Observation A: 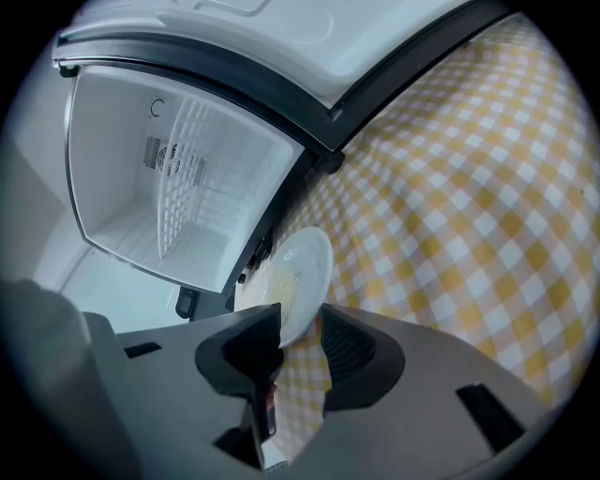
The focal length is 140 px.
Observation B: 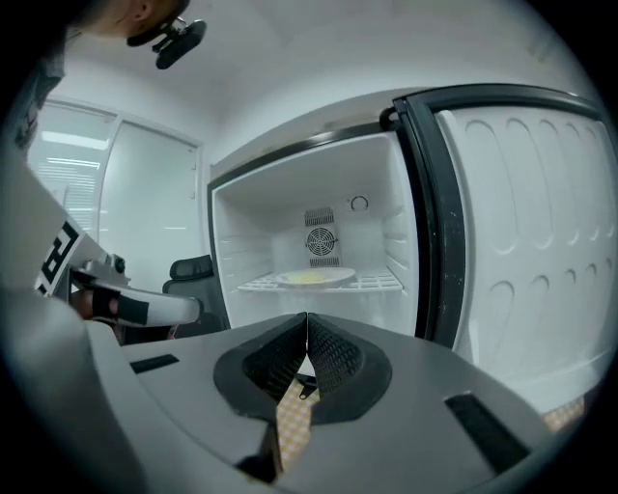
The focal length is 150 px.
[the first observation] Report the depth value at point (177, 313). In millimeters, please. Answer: Estimated at 771 mm.
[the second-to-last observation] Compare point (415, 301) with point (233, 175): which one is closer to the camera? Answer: It looks like point (415, 301) is nearer.
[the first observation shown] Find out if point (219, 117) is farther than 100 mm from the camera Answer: yep
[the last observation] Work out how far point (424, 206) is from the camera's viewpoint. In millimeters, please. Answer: Depth: 137 mm.
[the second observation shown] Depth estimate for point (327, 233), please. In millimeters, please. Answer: 410 mm.
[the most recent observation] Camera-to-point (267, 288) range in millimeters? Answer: Somewhere near 299 mm.
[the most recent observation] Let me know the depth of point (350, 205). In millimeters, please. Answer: It's roughly 390 mm from the lens.
